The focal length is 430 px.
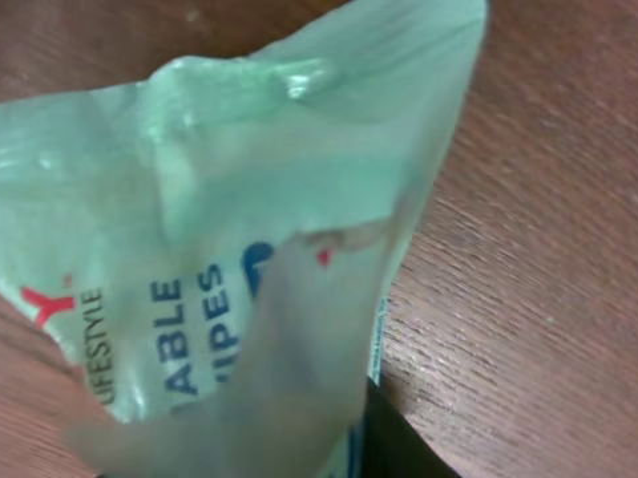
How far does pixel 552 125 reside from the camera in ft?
0.284

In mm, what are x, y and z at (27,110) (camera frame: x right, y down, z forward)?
(-55, -24, 76)

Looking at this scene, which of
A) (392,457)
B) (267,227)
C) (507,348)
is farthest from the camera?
(507,348)

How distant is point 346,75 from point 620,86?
5.2 centimetres

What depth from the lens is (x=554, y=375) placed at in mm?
113

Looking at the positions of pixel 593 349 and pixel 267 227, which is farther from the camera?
pixel 593 349

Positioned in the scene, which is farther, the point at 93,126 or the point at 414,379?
the point at 414,379

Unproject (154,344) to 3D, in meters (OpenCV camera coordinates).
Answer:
(-0.035, 0.022, 0.089)

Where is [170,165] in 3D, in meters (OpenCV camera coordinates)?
(-0.028, -0.014, 0.079)

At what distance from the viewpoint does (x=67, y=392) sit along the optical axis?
10.7cm

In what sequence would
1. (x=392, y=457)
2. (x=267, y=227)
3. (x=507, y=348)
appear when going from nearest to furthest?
(x=392, y=457), (x=267, y=227), (x=507, y=348)

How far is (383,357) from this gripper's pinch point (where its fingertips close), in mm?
28

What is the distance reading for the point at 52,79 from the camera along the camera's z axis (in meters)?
0.076

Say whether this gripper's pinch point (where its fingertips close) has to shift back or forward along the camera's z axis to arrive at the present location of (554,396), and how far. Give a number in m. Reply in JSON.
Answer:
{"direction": "forward", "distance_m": 0.022}

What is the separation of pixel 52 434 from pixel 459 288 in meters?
0.115

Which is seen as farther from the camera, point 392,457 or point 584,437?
point 584,437

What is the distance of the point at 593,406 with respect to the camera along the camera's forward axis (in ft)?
0.389

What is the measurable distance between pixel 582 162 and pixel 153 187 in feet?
0.278

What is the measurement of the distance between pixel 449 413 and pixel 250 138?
0.290ft

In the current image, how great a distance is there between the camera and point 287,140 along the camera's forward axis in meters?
0.079

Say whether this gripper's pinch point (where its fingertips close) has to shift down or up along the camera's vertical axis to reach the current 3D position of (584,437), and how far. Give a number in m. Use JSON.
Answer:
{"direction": "down", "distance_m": 0.019}

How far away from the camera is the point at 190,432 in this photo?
69mm

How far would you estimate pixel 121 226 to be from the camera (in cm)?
8.3

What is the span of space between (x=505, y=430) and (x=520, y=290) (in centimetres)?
4.4

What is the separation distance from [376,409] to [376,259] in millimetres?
30

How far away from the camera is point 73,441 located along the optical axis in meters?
0.115

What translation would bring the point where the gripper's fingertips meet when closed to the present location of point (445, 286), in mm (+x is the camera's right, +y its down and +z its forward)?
(37, -24, 6)
